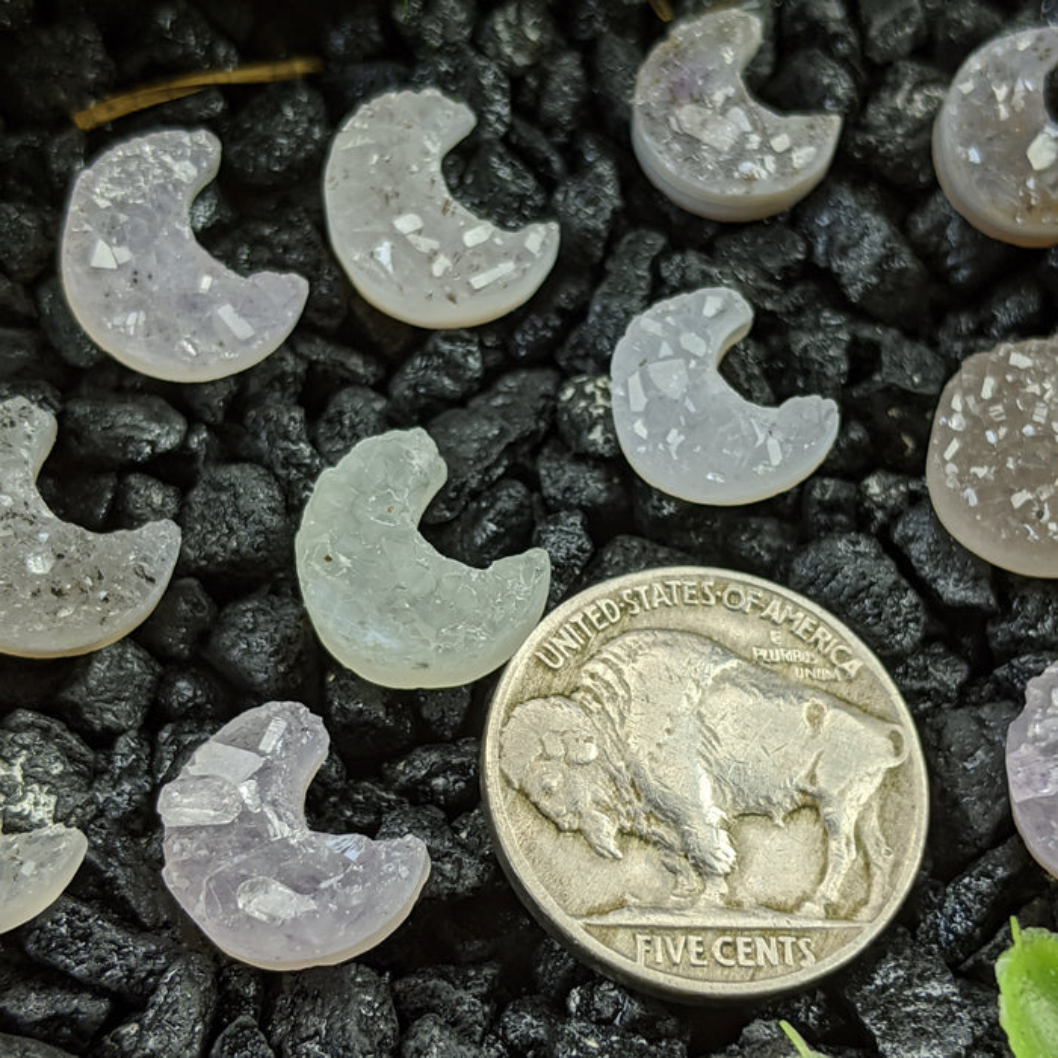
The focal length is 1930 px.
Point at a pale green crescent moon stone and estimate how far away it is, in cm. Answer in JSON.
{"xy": [407, 573], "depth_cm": 9.7}
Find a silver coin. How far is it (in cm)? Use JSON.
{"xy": [703, 785], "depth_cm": 9.2}
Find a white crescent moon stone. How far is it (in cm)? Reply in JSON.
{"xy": [277, 850], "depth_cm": 9.0}
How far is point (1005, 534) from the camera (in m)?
0.10
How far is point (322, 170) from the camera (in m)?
0.11
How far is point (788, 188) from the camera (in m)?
0.11
